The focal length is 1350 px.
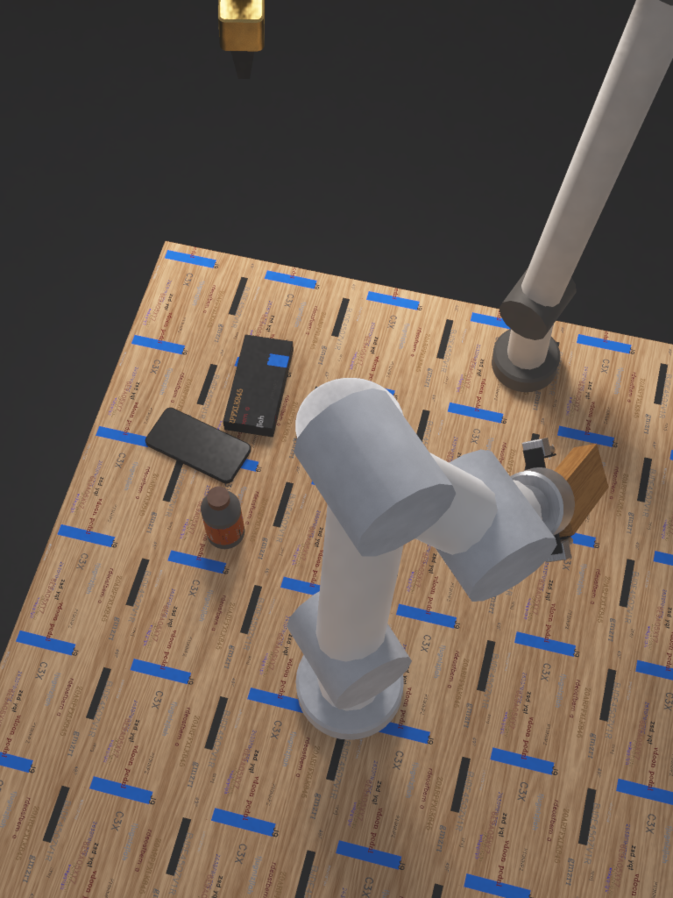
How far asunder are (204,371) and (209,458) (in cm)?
15.3

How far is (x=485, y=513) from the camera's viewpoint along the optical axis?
133.4 centimetres

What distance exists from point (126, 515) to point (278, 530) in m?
0.218

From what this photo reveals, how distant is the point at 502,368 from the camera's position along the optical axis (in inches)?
77.87

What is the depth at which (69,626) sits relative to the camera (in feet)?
6.027

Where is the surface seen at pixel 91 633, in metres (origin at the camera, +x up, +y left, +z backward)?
(-0.251, 0.333, -1.832)

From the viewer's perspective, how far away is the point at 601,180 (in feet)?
5.122

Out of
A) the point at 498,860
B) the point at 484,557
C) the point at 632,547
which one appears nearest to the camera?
the point at 484,557

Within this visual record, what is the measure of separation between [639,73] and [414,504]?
0.531 metres

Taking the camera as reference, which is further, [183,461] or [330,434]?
[183,461]

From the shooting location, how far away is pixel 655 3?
1309 mm

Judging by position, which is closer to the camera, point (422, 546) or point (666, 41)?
point (666, 41)

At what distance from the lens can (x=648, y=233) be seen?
301.5 cm

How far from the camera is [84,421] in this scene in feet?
9.227

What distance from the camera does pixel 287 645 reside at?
1.819m

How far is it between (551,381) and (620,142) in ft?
1.821

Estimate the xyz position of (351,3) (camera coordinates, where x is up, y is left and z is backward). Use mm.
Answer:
(1110, -38, -3360)
